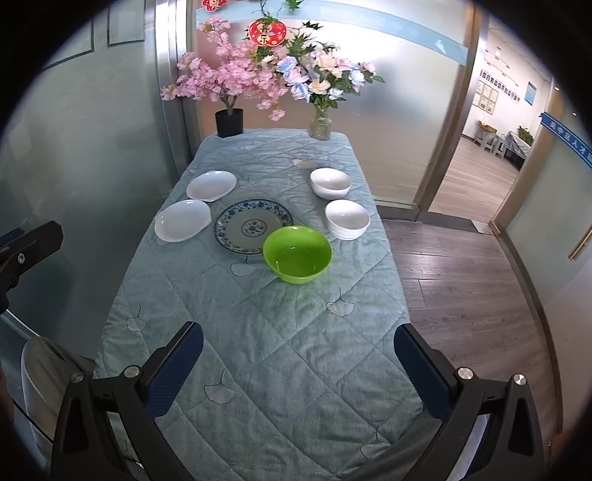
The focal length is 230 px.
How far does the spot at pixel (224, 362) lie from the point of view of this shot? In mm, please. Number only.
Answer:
305
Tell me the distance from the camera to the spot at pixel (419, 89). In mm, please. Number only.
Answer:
785
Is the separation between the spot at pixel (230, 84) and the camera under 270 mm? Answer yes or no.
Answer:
no
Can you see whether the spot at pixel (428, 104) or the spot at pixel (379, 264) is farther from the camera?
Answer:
spot at pixel (428, 104)
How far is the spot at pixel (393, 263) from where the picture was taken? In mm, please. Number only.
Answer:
451
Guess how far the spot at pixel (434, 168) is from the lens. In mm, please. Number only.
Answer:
1085
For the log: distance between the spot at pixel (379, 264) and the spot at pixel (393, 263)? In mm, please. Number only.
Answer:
34
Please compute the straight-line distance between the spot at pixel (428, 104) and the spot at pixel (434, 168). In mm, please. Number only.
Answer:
386
